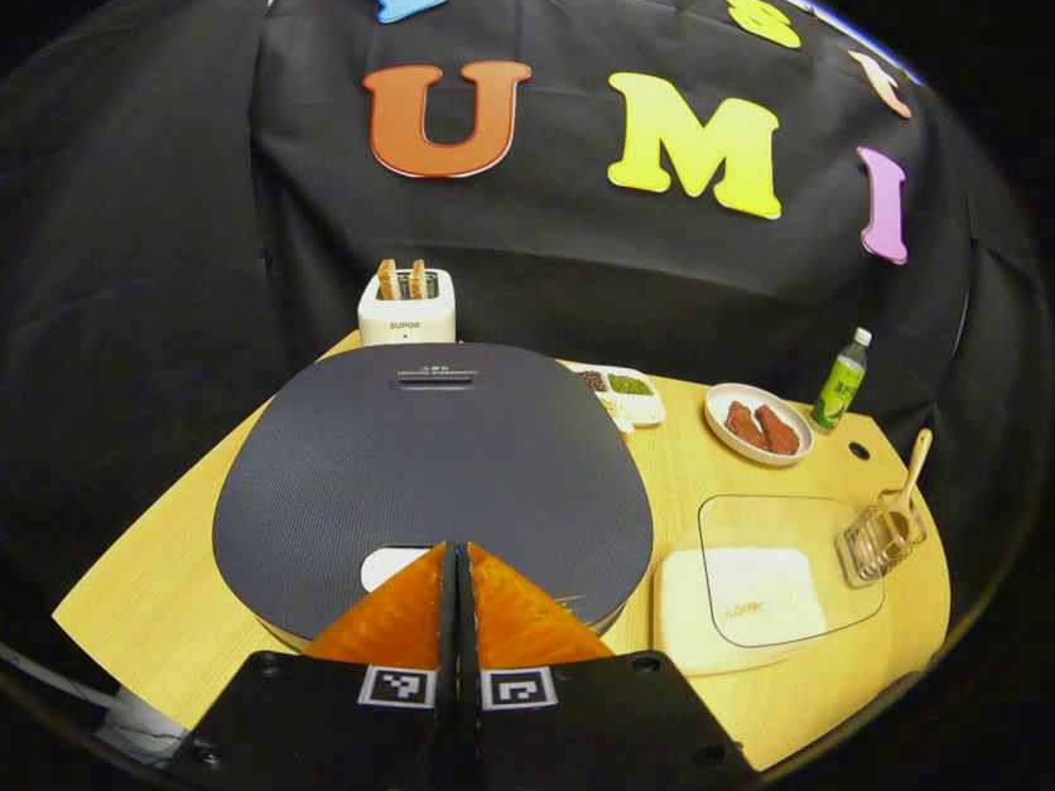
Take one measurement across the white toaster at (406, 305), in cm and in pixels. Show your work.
Actual size ≈ 12.4 cm
Endpoints: (357, 308), (455, 303)
Apparent size = sqrt((455 - 357)^2 + (308 - 303)^2) = 98 px
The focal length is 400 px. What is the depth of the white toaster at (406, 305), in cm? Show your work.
Depth = focal length * actual size / apparent size = 400 * 12.4 / 98 = 50.6 cm
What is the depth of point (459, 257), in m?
0.683
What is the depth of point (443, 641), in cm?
8.1
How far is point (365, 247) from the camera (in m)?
0.709
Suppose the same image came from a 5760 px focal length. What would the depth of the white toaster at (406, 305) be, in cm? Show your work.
Depth = focal length * actual size / apparent size = 5760 * 12.4 / 98 = 728.8 cm
